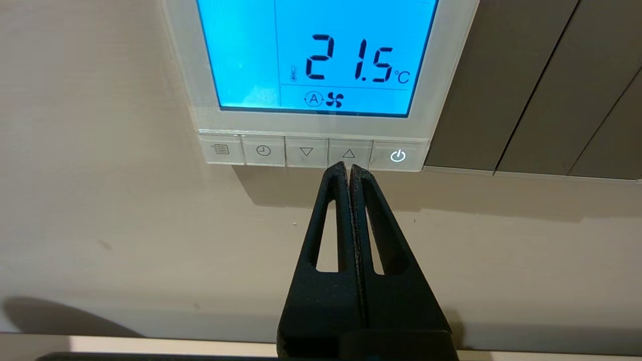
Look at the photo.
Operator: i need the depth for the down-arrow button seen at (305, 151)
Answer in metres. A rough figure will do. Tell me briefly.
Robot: Roughly 0.12 m.
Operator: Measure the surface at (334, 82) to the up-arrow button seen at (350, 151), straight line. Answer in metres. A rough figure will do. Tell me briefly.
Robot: Somewhere around 0.03 m.
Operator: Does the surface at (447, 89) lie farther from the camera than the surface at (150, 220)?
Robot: no
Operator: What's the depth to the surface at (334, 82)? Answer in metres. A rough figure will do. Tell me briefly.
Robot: Roughly 0.10 m from the viewpoint.
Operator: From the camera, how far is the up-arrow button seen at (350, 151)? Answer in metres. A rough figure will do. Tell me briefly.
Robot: Around 0.12 m.
